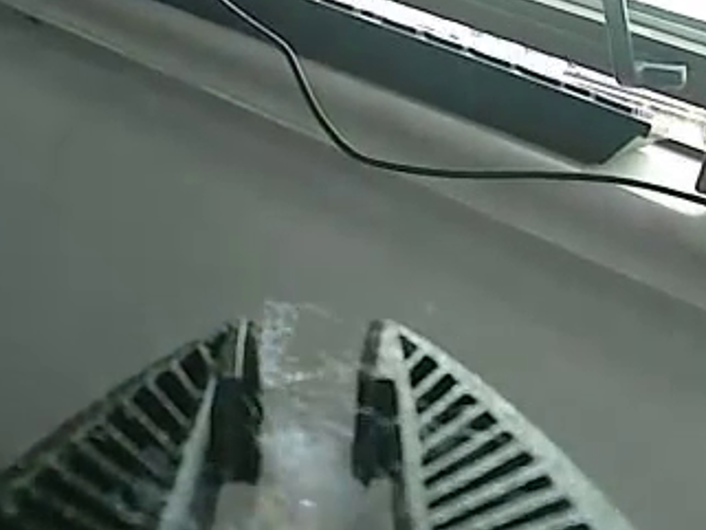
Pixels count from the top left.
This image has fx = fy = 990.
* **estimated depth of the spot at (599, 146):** 34.9 cm
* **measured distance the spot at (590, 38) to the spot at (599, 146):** 40.2 cm
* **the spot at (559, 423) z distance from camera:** 39.5 cm
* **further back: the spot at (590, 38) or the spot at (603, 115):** the spot at (590, 38)
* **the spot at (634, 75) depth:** 68.7 cm
